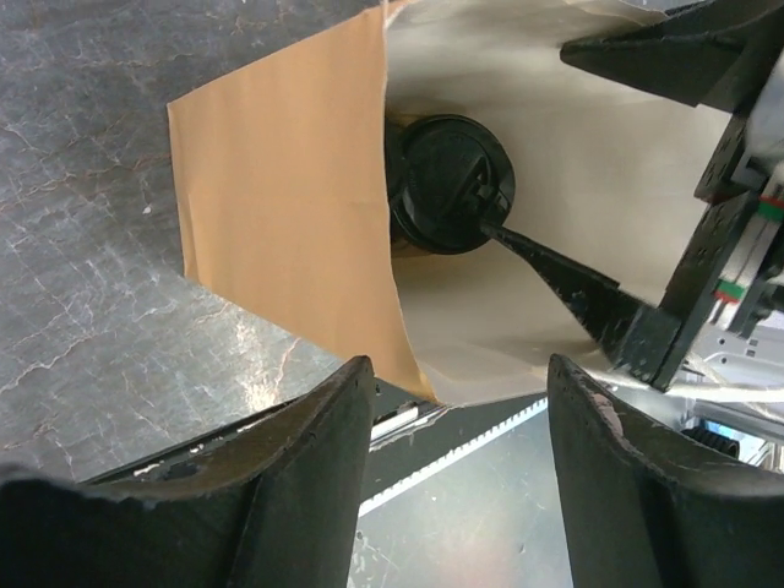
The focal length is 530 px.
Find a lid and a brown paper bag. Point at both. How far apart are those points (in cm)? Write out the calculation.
Lid: at (458, 195), depth ≈ 33.8 cm
Brown paper bag: at (278, 159), depth ≈ 20.2 cm
Gap in the image plane ≈ 6.8 cm
Depth gap = 33.8 - 20.2 = 13.6 cm
Total distance = √(gap in the image plane² + depth gap²) = √(6.8² + 13.6²) = 15.2 cm
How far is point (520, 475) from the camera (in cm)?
62.5
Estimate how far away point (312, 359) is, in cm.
42.4
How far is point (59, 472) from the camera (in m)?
0.322
